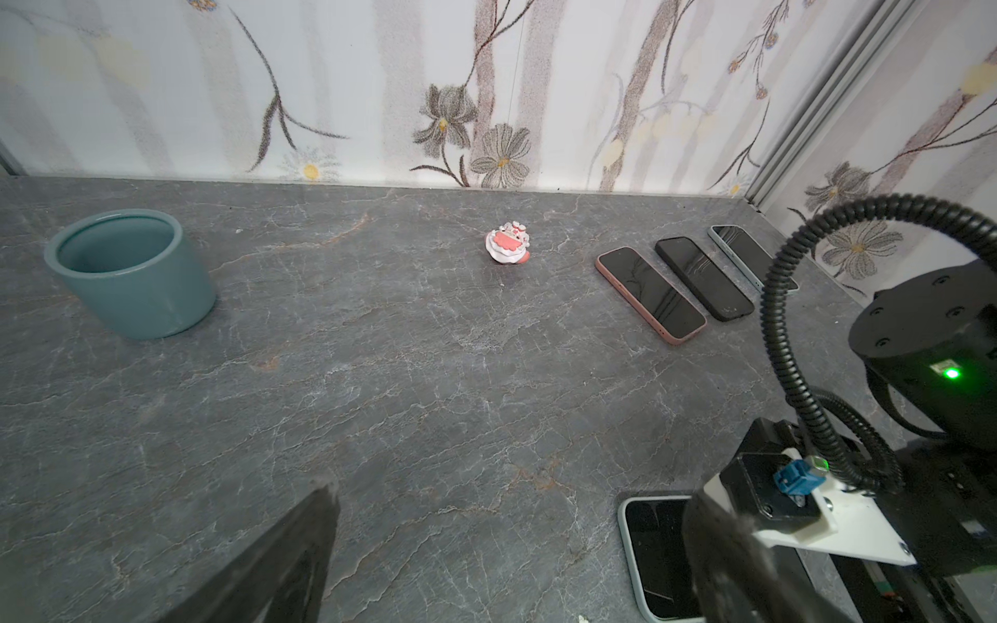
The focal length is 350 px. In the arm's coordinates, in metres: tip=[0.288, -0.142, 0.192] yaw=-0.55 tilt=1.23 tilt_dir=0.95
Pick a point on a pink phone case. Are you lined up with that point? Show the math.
Pink phone case: pixel (670, 338)
Going straight down, the gripper lands at: (447, 597)
Error right in the image ≈ 0.238 m
Error up in the image ≈ 0.232 m
Image right, in the arm's axes = (cos(yaw), sin(yaw)) = (cos(-0.55), sin(-0.55)) = (0.853, -0.523)
Image up, in the arm's axes = (-sin(yaw), cos(yaw)) = (0.523, 0.853)
Move = error right * image right + error up * image up = 0.238 * (0.853, -0.523) + 0.232 * (0.523, 0.853) = (0.324, 0.073) m
Goal = tip + move = (0.288, -0.142) + (0.324, 0.073) = (0.612, -0.069) m
Distance to move = sqrt(0.324^2 + 0.073^2) = 0.332 m
Lined up (within 0.02 m)? 0.332 >= 0.02, so no
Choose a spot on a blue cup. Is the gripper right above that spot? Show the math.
Blue cup: pixel (153, 297)
Going straight down, the gripper lands at: (447, 597)
Error right in the image ≈ -0.247 m
Error up in the image ≈ 0.164 m
Image right, in the arm's axes = (cos(yaw), sin(yaw)) = (cos(-0.55), sin(-0.55)) = (0.853, -0.523)
Image up, in the arm's axes = (-sin(yaw), cos(yaw)) = (0.523, 0.853)
Move = error right * image right + error up * image up = -0.247 * (0.853, -0.523) + 0.164 * (0.523, 0.853) = (-0.125, 0.269) m
Goal = tip + move = (0.288, -0.142) + (-0.125, 0.269) = (0.163, 0.127) m
Distance to move = sqrt((-0.125)^2 + 0.269^2) = 0.297 m
Lined up (within 0.02 m)? 0.297 >= 0.02, so no
